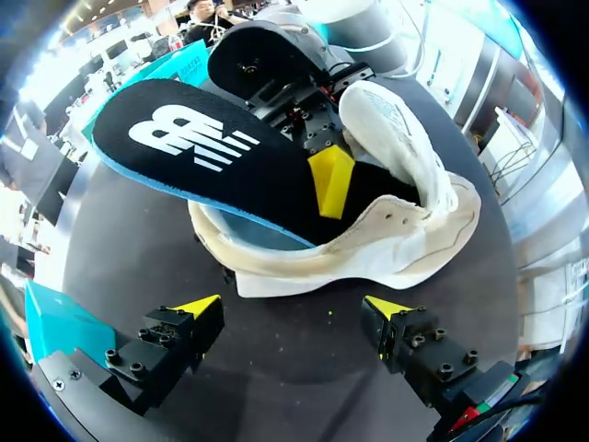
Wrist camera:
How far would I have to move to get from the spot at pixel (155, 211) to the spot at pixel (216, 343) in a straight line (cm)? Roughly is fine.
Close to 21 centimetres.
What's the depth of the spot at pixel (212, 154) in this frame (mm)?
68 millimetres, roughly.
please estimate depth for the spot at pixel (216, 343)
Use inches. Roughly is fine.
I'd estimate 6 inches.
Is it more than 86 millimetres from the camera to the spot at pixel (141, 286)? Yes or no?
Yes.
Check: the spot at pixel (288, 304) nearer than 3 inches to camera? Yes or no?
No.
